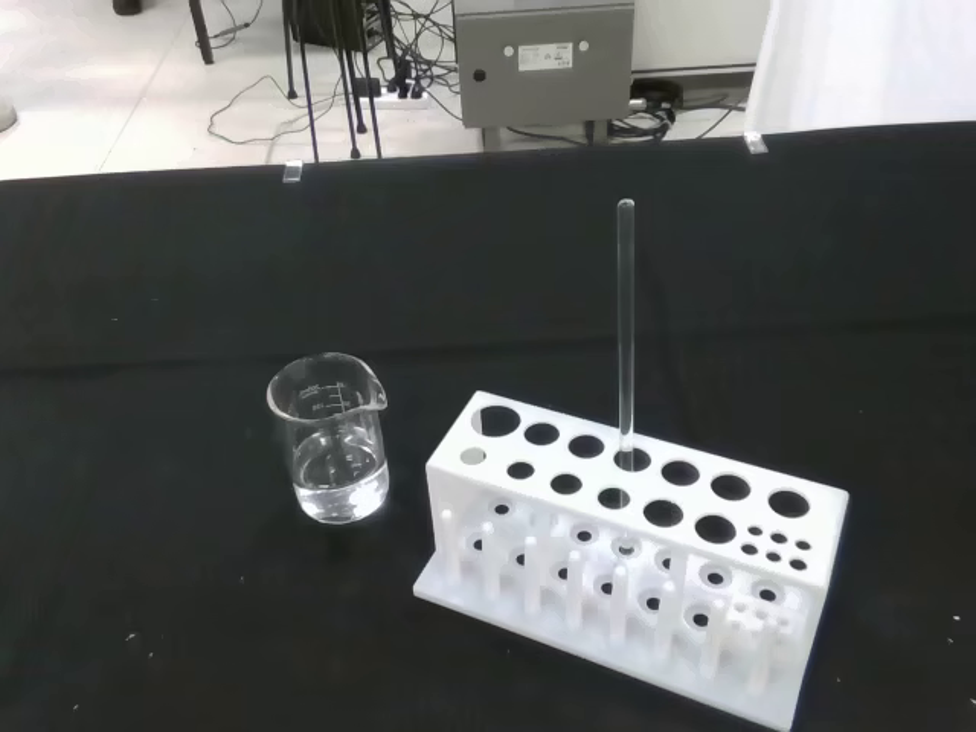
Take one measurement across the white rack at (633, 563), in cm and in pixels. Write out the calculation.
Real size ≈ 22.9 cm
Opposite edges: (430, 506), (820, 613)
Apparent size = √((820 - 430)² + (613 - 506)²) = 404 px
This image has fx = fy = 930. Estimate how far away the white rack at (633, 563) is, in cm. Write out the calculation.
Distance = focal length · real size / apparent size = 930 · 22.9 / 404 = 52.7 cm
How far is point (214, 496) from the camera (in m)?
0.652
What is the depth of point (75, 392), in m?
0.743
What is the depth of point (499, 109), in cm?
241.4
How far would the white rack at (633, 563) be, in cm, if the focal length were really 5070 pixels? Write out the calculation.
Distance = focal length · real size / apparent size = 5070 · 22.9 / 404 = 287.4 cm
